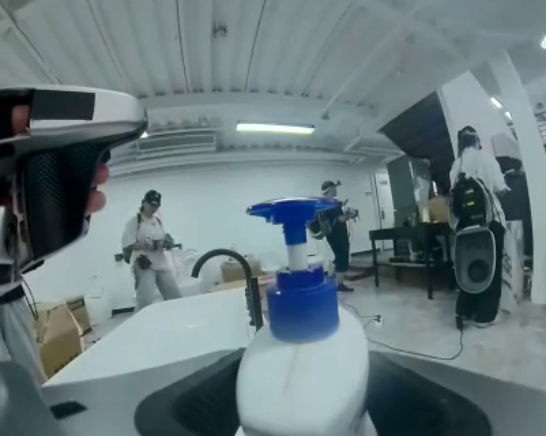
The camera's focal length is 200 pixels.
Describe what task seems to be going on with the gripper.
The gripper seems to be picking up or moving a white pump bottle.
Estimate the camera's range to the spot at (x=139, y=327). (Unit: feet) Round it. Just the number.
3
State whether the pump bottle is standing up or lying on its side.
Standing upright
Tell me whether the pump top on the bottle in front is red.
No, the pump top is blue.
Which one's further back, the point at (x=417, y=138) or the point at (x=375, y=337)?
point at (x=417, y=138)
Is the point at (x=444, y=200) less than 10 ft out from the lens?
yes
